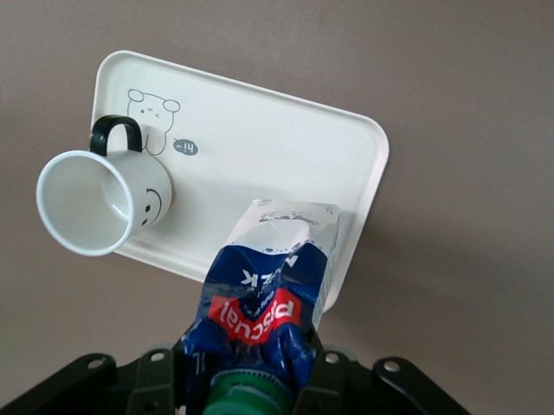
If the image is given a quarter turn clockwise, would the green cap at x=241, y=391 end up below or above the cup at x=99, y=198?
Below.

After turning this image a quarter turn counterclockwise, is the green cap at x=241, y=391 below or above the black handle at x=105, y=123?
Above.

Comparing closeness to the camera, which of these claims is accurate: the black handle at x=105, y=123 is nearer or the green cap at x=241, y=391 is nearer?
The green cap is nearer.

